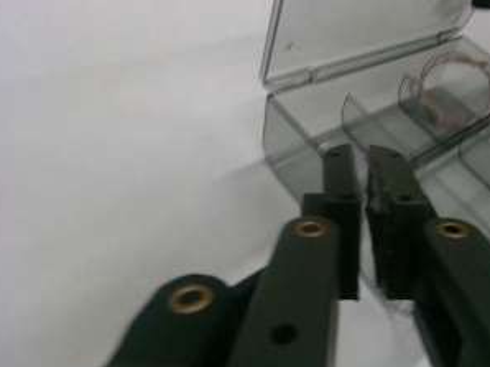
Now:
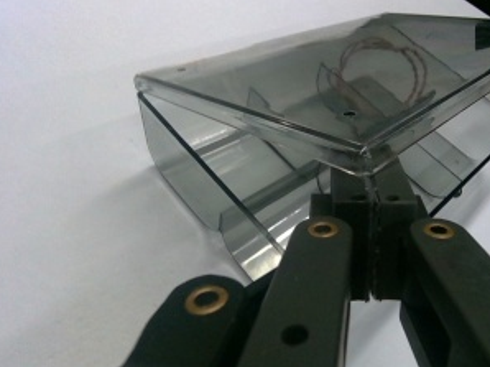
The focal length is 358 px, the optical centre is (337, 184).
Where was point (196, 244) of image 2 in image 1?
hidden
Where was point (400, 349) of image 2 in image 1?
hidden
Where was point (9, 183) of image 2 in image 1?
[149, 168]
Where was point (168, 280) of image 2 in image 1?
hidden
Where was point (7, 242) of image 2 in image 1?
[154, 219]
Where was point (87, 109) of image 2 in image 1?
[203, 106]
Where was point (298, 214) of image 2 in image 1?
hidden
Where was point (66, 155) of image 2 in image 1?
[190, 146]
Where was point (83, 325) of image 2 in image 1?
hidden
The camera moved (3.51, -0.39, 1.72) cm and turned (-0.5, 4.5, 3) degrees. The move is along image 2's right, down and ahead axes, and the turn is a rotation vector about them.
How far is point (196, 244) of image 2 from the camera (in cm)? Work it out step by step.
In image 1: hidden, so can't triangulate
Estimated depth ≈ 16.5 cm
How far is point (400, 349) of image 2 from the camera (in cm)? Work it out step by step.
In image 1: hidden, so can't triangulate
Estimated depth ≈ 16.2 cm
